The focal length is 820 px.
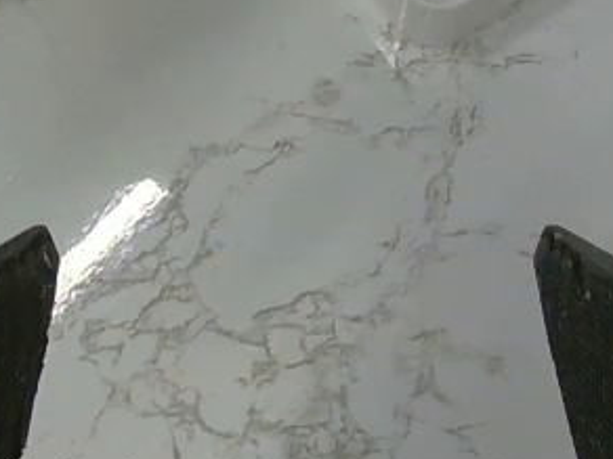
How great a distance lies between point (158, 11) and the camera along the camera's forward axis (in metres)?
0.372

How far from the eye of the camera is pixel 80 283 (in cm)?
35.2

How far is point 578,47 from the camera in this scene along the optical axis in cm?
35.7

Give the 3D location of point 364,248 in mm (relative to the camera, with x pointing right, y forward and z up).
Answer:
(24, 347, -7)

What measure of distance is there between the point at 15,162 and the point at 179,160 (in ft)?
0.243

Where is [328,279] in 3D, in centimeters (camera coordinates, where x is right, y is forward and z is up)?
(0.9, 34.6, -2.0)

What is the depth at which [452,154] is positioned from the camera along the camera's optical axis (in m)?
0.352

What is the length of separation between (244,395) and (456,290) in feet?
0.315

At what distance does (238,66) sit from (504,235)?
0.138 m

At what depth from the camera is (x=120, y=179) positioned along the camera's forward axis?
0.359 meters

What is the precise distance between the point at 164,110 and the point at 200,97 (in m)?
0.017

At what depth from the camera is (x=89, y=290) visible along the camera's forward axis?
1.154ft

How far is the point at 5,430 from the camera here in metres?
0.129

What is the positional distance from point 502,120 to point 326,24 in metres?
0.090

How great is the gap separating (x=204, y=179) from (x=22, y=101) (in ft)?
0.306

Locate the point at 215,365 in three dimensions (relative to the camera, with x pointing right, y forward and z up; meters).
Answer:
(-0.037, 0.343, -0.055)

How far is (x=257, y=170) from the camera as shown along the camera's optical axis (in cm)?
35.6

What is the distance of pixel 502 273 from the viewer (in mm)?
342

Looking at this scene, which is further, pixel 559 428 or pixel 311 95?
pixel 311 95
